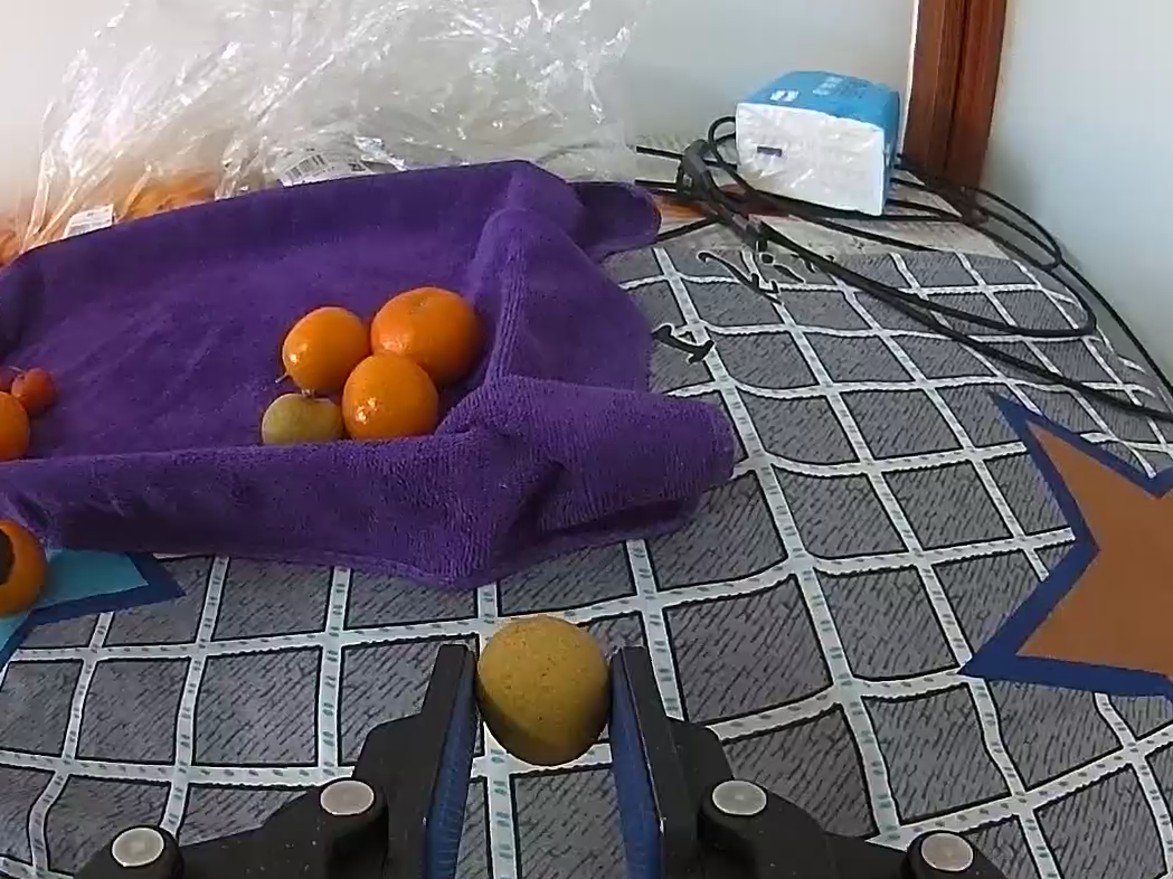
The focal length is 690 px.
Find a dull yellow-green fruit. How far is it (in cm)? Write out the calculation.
Position in the image: (544, 677)
Opposite edges: (542, 615), (542, 764)
Size in pixels = 764 - 615 = 149 px
Real size ≈ 2.5 cm
Depth = focal length · real size / size in pixels = 690 · 2.5 / 149 = 11.6 cm
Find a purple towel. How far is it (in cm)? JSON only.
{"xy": [159, 323], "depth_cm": 30.1}
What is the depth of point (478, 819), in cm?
14.4
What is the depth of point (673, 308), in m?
0.268
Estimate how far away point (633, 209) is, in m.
0.309
